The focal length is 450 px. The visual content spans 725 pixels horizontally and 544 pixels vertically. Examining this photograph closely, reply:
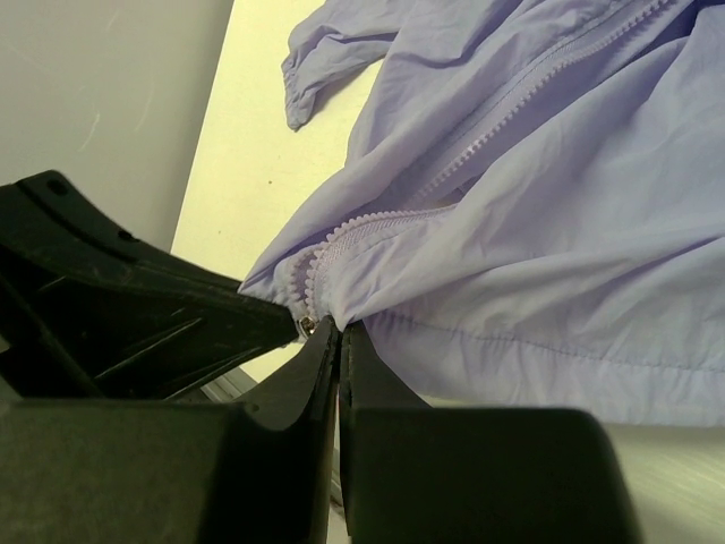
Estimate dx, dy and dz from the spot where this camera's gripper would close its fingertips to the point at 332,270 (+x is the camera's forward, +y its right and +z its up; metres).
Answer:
(0.004, -0.004, 0.020)

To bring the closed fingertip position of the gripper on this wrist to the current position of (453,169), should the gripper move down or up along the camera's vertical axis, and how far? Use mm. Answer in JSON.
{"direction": "up", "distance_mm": 69}

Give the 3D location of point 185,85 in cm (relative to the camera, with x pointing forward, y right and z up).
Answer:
(69.8, -28.2, 30.7)

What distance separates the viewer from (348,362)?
102mm

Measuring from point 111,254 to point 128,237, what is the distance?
0.047 ft

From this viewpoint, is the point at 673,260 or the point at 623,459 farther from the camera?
the point at 623,459

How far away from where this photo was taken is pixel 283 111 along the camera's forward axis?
513 mm

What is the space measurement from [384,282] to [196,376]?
91mm

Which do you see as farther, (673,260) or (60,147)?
(60,147)

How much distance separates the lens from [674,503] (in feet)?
0.65

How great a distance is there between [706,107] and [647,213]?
0.172ft

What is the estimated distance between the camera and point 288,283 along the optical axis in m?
0.17

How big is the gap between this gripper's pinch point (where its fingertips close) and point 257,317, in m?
0.04

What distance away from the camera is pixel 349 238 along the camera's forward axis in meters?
0.16

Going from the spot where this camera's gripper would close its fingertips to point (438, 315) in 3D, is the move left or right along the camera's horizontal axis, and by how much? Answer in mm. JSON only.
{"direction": "right", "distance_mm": 38}

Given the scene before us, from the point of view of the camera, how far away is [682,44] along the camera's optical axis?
195 millimetres

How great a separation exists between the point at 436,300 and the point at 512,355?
0.144 ft

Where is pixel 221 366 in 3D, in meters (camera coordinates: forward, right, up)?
(0.182, -0.058, -0.036)

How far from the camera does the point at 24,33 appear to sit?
563mm

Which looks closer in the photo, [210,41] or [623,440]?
[623,440]

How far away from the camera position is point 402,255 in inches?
6.48

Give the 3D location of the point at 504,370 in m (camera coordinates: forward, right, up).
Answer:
(0.193, 0.062, -0.040)

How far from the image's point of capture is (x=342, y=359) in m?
0.11

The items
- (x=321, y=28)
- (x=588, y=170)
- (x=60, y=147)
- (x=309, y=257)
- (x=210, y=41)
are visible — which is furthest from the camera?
(x=210, y=41)

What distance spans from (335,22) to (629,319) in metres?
0.40

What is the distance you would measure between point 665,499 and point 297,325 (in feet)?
0.61

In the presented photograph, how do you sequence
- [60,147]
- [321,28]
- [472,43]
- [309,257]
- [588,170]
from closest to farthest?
[309,257] → [588,170] → [472,43] → [321,28] → [60,147]
